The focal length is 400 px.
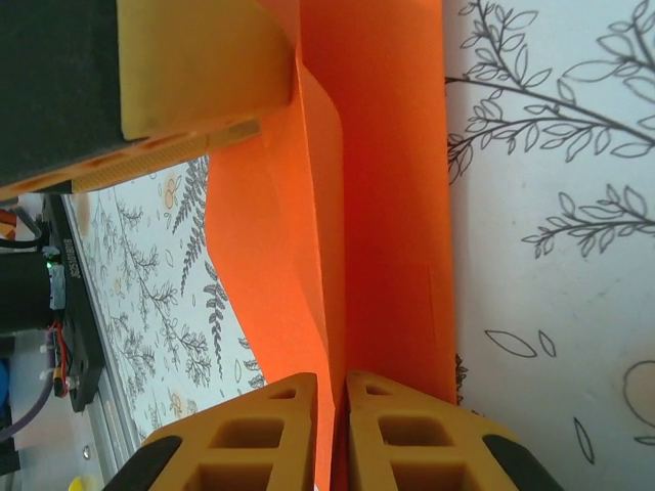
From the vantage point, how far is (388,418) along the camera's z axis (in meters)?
0.072

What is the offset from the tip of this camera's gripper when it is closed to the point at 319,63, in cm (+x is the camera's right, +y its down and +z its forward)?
(-0.3, -7.7, 0.2)

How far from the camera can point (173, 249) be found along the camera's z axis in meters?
0.181

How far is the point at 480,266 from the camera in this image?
77 millimetres

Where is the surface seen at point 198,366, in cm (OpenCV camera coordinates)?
(-5.4, 5.0, 16.6)

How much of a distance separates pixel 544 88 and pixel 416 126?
0.076ft

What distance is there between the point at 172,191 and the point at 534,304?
15.7 centimetres

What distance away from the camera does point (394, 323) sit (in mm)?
86

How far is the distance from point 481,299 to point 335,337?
0.095 feet

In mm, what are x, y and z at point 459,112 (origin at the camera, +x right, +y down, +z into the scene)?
(26, -26, 79)

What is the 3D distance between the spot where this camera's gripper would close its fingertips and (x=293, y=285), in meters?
0.032

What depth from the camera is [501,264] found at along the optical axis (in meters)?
0.074

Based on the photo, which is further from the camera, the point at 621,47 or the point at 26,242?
the point at 26,242

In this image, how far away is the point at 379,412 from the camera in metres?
0.071

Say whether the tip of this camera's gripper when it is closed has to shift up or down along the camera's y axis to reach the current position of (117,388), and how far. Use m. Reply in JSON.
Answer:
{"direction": "down", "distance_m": 0.056}

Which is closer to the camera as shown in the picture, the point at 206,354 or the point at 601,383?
the point at 601,383

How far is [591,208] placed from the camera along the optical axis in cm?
6.3

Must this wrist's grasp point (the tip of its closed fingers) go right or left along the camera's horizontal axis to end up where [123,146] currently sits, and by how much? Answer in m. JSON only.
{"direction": "left", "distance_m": 0.032}

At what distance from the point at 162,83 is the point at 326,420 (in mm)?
85

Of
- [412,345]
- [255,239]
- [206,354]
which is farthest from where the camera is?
[206,354]

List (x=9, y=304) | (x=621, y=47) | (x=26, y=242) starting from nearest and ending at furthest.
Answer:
1. (x=621, y=47)
2. (x=9, y=304)
3. (x=26, y=242)

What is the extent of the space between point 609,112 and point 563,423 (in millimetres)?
51

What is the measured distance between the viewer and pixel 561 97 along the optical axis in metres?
0.066

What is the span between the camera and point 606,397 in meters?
0.062

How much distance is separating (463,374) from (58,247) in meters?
0.353

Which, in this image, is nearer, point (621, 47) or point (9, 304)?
point (621, 47)

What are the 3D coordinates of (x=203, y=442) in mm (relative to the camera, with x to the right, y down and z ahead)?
(-20, 31, 63)
